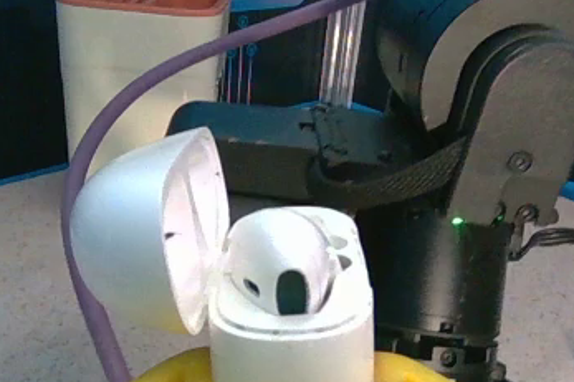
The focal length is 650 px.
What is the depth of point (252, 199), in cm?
20.3
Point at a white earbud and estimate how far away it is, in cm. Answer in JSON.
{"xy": [282, 262], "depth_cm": 7.2}
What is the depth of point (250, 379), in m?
0.071
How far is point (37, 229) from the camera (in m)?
0.565
